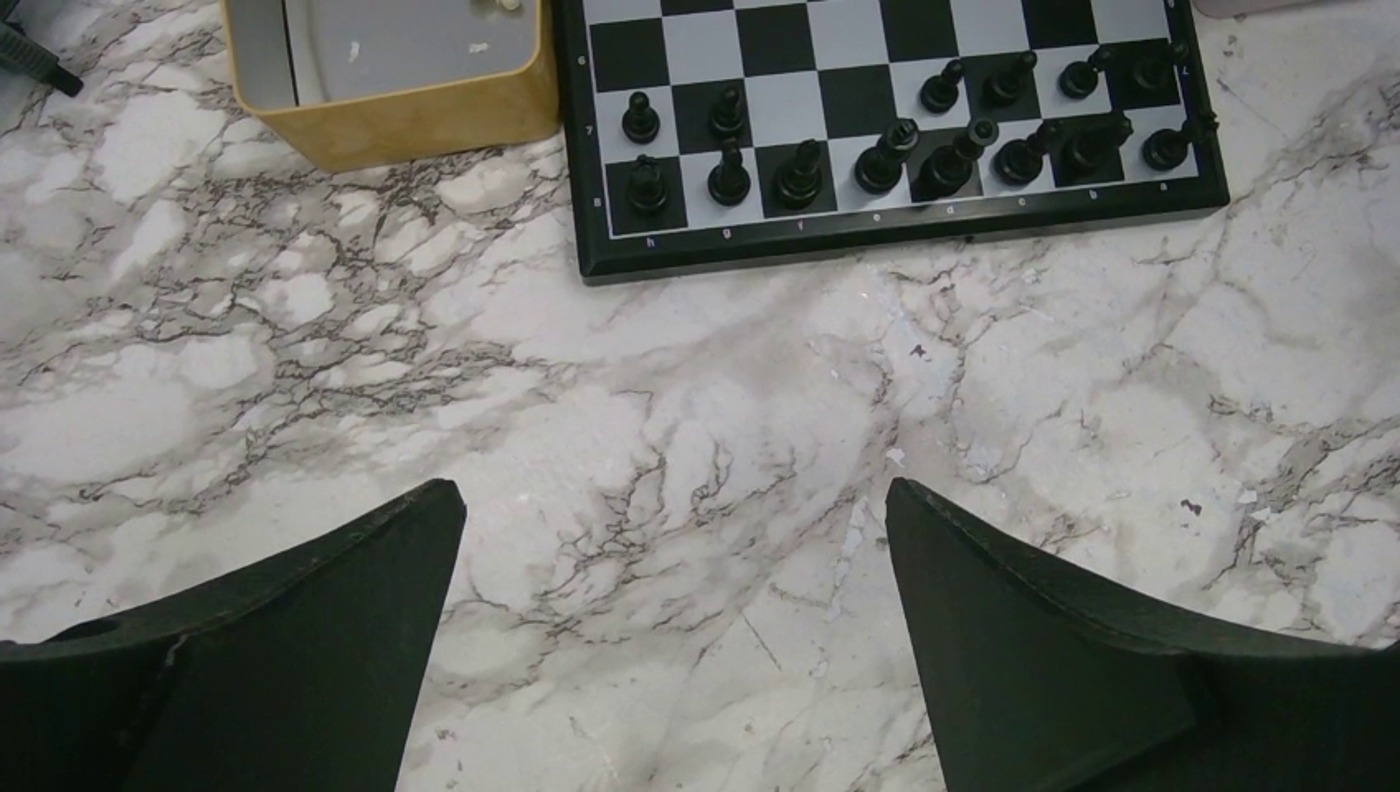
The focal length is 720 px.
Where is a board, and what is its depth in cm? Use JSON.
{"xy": [829, 61], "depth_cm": 30.6}
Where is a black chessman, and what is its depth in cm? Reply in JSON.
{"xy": [882, 160], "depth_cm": 28.4}
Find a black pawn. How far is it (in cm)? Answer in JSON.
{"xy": [732, 180], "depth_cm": 28.7}
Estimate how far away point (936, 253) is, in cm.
31.7
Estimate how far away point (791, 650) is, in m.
0.298
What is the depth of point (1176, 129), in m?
0.302
